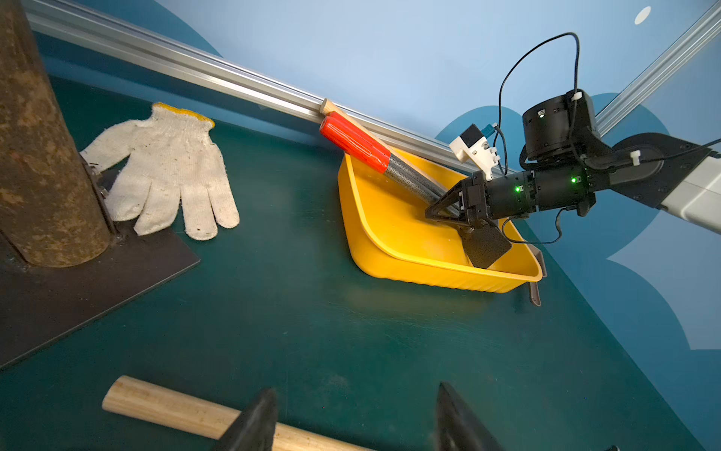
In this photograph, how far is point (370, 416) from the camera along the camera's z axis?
0.784ft

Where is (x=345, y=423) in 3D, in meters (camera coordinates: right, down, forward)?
(-0.009, 0.150, 0.226)

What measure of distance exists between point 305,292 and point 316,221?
108mm

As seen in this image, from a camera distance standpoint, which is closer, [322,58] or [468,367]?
[468,367]

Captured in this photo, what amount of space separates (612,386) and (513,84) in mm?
544

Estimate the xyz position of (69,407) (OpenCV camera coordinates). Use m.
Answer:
(-0.189, 0.099, 0.165)

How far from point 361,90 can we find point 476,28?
0.202 meters

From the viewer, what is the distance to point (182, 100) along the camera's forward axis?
373mm

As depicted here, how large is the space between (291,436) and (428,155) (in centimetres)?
48.5

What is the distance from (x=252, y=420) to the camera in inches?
2.94

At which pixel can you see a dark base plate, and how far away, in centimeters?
(77, 289), 19.9 centimeters

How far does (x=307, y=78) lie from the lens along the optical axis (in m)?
0.404

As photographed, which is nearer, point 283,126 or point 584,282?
point 283,126

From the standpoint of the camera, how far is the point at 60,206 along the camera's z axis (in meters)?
0.169

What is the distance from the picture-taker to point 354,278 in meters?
0.326

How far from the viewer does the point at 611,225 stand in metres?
0.592

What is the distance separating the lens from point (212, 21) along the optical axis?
328mm

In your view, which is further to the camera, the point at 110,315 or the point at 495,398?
the point at 495,398
